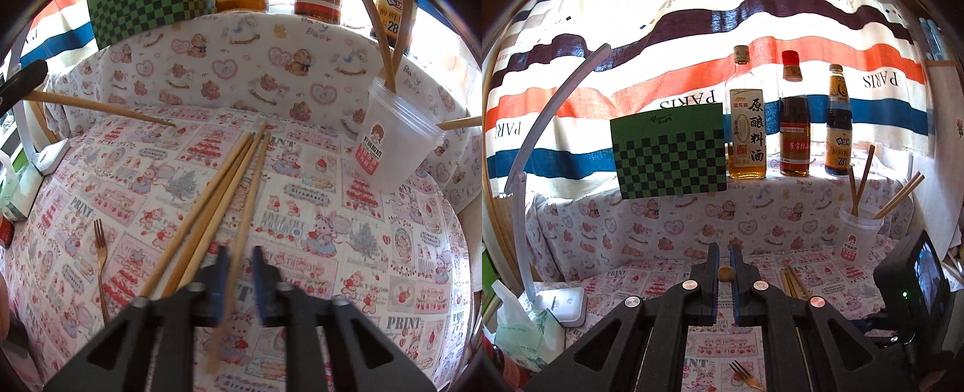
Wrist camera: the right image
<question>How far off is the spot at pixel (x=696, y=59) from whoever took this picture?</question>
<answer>28.8 cm</answer>
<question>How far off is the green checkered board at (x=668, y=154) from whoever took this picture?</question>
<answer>25.4 cm</answer>
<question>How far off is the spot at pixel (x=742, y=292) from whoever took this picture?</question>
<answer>7.7 cm</answer>
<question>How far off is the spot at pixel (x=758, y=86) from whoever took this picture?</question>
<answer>27.3 cm</answer>
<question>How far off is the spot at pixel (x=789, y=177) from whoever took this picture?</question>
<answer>32.3 cm</answer>
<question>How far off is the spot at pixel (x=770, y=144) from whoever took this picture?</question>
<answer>35.1 cm</answer>
